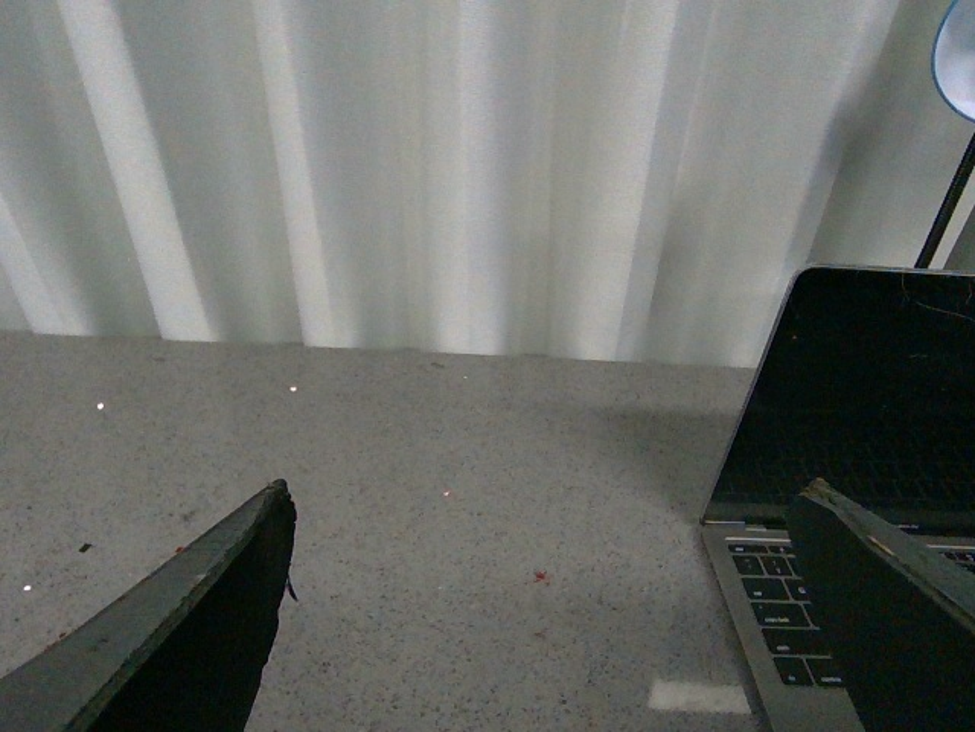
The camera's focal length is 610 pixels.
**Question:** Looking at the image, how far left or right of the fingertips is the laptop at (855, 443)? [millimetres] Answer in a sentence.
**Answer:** The off-center distance of the laptop at (855, 443) from the gripper centerline is 226 millimetres to the right.

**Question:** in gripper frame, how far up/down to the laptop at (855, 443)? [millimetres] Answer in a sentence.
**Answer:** In the gripper frame, the vertical correction needed to align with the laptop at (855, 443) is 160 millimetres down.

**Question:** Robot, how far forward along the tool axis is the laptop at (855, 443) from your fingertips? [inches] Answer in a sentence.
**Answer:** Projected onto the approach axis, the distance from the fingertips to the laptop at (855, 443) comes to 9.2 inches.

